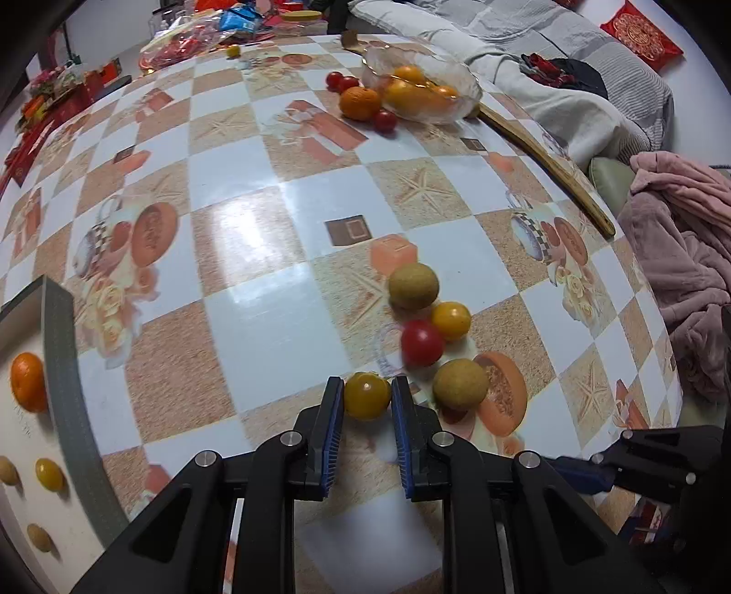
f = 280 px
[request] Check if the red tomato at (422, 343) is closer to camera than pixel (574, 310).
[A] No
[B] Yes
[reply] B
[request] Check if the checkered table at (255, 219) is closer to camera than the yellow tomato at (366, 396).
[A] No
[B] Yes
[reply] A
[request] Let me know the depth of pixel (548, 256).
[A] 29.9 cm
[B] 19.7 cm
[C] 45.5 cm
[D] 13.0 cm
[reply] B
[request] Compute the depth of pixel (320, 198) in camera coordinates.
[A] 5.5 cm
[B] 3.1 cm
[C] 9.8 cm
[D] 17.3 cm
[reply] D
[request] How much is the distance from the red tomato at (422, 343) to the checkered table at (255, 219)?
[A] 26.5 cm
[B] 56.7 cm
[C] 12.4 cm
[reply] C
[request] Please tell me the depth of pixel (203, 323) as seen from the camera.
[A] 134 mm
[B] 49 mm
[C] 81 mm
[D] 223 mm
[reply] A
